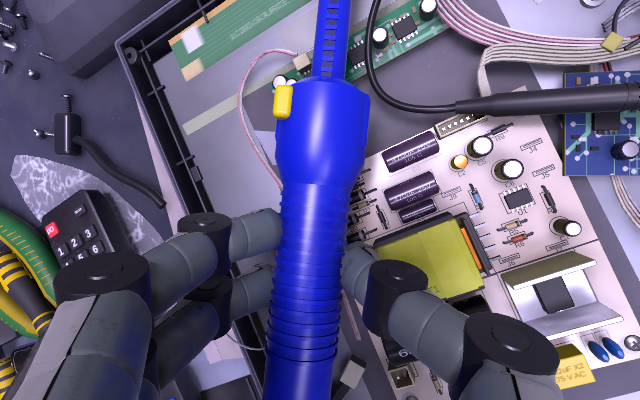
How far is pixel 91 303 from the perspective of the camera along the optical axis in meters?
0.062

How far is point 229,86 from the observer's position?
0.558ft

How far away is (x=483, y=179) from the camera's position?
137 millimetres

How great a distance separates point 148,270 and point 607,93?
0.147m

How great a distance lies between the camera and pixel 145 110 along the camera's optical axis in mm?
174

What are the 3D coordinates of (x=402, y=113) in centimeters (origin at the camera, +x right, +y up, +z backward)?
(3.7, 3.9, -14.9)

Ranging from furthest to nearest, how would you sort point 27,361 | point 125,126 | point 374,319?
point 125,126, point 374,319, point 27,361

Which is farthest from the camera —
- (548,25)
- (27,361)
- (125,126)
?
(125,126)

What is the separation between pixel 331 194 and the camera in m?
0.112

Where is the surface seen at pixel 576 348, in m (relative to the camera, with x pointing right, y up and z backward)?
(0.099, -0.057, -0.127)

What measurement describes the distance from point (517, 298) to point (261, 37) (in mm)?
166

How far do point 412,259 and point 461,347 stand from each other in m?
0.051

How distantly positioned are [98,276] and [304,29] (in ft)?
0.454

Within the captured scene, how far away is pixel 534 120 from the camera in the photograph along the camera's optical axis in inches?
5.15

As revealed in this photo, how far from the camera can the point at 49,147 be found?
0.747ft

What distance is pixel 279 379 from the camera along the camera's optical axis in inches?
4.33

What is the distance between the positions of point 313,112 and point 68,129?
0.619 feet

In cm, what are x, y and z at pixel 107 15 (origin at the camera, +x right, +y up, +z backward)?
(-11.9, 10.4, -18.5)

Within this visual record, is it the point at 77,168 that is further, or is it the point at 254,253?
the point at 77,168

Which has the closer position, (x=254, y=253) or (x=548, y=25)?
(x=254, y=253)

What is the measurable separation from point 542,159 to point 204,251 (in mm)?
130

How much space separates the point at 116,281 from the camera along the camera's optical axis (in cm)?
6.8

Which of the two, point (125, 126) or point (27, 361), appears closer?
point (27, 361)
